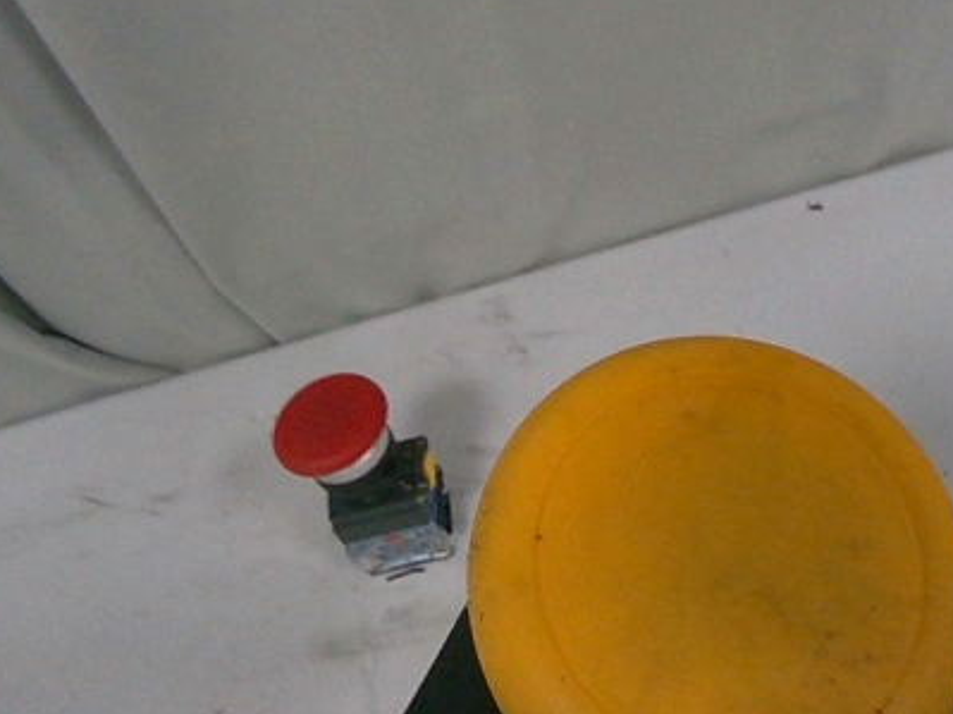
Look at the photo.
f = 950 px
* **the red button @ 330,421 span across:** 4 centimeters
